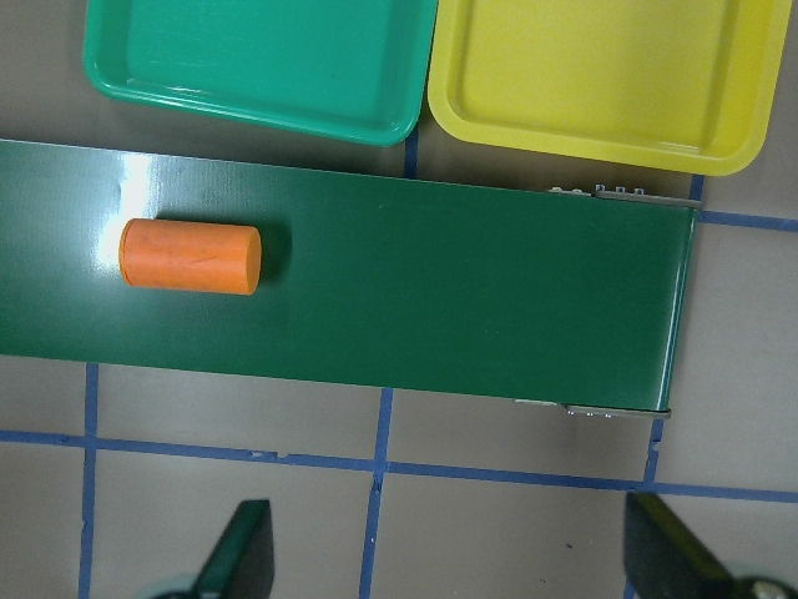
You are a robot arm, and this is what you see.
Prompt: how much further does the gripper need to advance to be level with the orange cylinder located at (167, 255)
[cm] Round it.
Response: approximately 23cm

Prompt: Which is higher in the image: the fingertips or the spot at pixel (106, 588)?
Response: the fingertips

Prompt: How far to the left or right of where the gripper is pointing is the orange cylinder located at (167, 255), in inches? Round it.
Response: left 6in

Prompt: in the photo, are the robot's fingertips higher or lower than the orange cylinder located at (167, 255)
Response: lower

